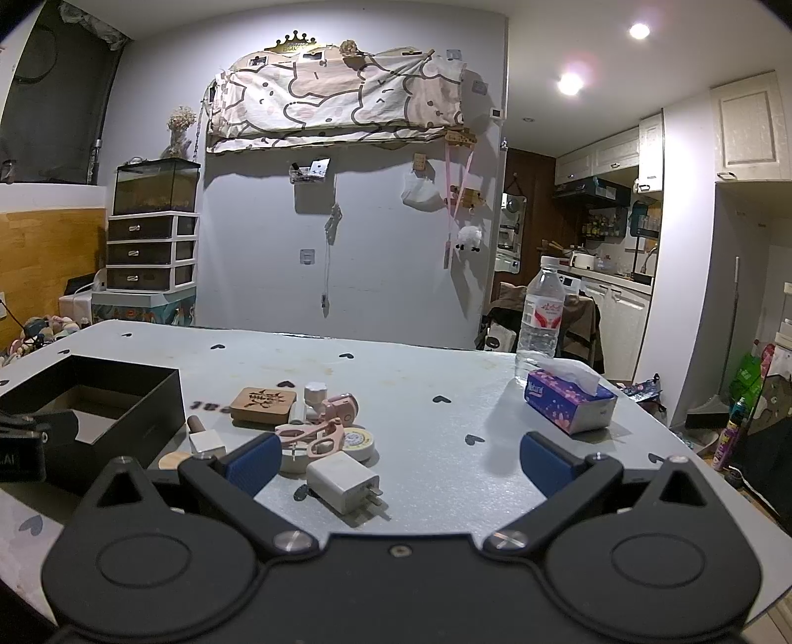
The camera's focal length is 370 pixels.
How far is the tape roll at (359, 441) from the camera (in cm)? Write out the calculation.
True span ≈ 3.2 cm
Edges: (344, 443), (374, 445)
Span in the image = √((374 - 344)² + (445 - 443)²) = 30 px
Depth = focal length × true span / span in the image = 370 × 3.2 / 30 = 39.5 cm
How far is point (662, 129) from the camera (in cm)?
144.5
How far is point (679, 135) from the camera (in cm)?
130.7
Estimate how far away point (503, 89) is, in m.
1.112
